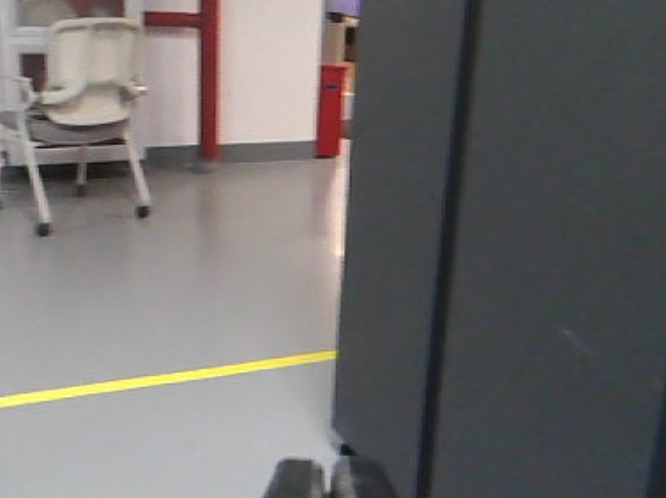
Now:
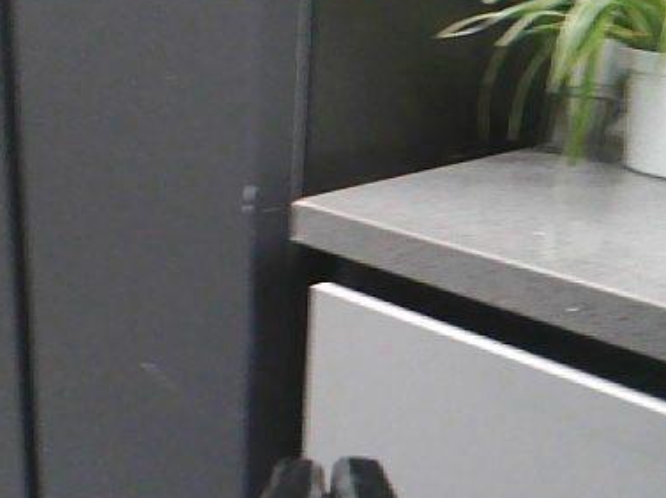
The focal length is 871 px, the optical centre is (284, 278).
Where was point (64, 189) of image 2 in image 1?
[504, 174]
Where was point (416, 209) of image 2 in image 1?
out of view
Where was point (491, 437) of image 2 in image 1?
out of view
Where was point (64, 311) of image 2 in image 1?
[486, 280]
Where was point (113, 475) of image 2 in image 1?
[514, 428]
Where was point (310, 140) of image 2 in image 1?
out of view
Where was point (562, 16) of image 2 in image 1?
out of view
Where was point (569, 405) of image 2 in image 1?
out of view
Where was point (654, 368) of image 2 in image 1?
out of view
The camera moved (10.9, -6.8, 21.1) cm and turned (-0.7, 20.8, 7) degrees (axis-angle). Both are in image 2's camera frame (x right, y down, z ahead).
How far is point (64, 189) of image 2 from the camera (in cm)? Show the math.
Match in image 1: (504, 174)
Lens distortion: small
Corrected for the turn = (504, 174) rotated by (0.7, -20.8, -7) degrees = (169, 159)
Disparity in x = 169 - 64 = 105 px
Pixels from centre = 169 - 284 = -115 px
Depth = (focal length · move right - pixels from centre · move ahead) / disparity = (871 · 10.9 - (-115) · 21.1) / 105 = (9493.9 - (-2426.5)) / 105 = 11920.4 / 105 = 113.5 cm
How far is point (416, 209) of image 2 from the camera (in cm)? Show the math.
Match in image 1: out of view, so can't triangulate
Depth ≈ 80.9 cm
